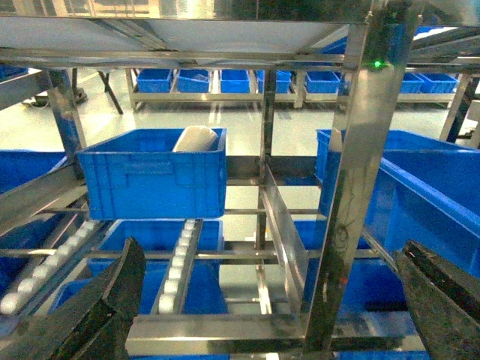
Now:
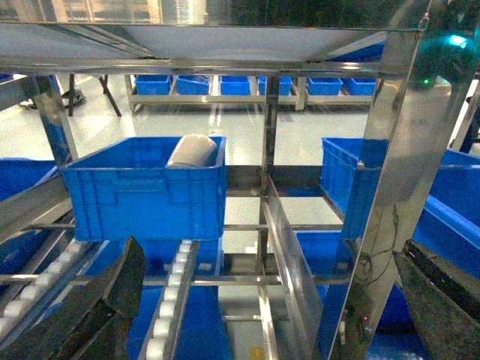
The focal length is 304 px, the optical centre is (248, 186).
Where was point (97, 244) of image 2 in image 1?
[109, 223]
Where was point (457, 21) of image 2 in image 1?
[392, 17]
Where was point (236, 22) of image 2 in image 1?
[236, 18]
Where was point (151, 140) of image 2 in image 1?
[156, 132]
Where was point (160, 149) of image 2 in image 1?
[164, 140]
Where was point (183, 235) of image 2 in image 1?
[187, 214]
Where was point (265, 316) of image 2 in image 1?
[263, 298]
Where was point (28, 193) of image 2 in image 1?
[42, 179]
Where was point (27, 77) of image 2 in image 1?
[41, 72]
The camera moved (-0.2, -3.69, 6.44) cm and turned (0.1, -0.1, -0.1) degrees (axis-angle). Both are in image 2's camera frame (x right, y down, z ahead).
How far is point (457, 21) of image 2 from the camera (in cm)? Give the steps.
In image 1: (392, 17)
Lens distortion: small
With the camera's turn undone = (392, 17) rotated by (-0.1, 0.1, 0.1) degrees = (393, 18)
Parallax in x = 393 - 457 = -64 px
Pixels from centre = 393 - 248 = 145 px
Depth = (focal length × move right - pixels from centre × move ahead) / parallax = (304 × (-0.2) - 145 × 6.44) / (-64) = (-60.8 - 933.8) / (-64) = -994.6 / (-64) = 15.5 cm
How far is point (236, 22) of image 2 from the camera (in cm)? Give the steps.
In image 1: (236, 18)
Lens distortion: small
With the camera's turn undone = (236, 18) rotated by (-0.1, 0.1, 0.1) degrees = (237, 19)
Parallax in y = 19 - 22 = -3 px, too small to triangulate
Estimated depth ≈ 15.2 cm
